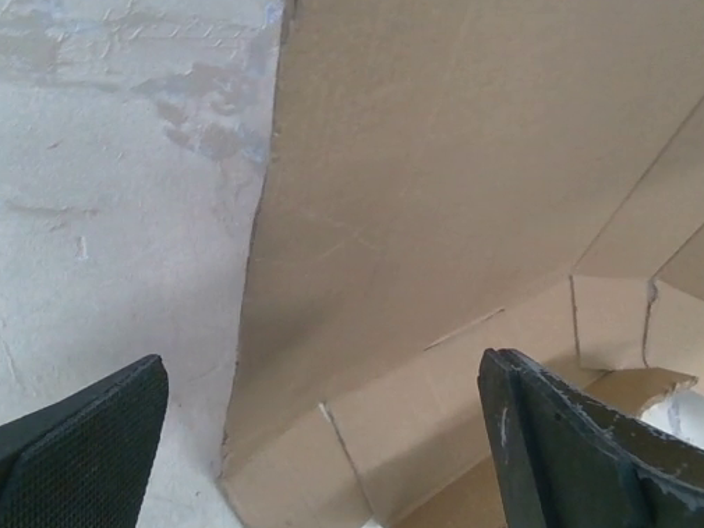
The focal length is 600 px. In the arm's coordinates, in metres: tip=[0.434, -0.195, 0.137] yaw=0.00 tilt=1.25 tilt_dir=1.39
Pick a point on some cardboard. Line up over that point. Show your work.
Cardboard: pixel (608, 166)
Spot straight below the gripper: (204, 413)
Error right in the picture ≈ 0.140 m
Error up in the picture ≈ 0.103 m
Picture right, in the arm's axes = (cos(yaw), sin(yaw)) = (cos(0.00), sin(0.00)) = (1.000, 0.000)
Picture up, in the arm's axes = (-sin(yaw), cos(yaw)) = (0.000, 1.000)
Move = error right × picture right + error up × picture up = 0.140 × (1.000, 0.000) + 0.103 × (0.000, 1.000) = (0.140, 0.103) m
Goal = tip + move = (0.434, -0.195) + (0.140, 0.103) = (0.574, -0.092) m
Distance to move = √(0.140² + 0.103²) = 0.174 m
Lined up before the move (within 0.02 m)? 0.174 ≥ 0.02, so no
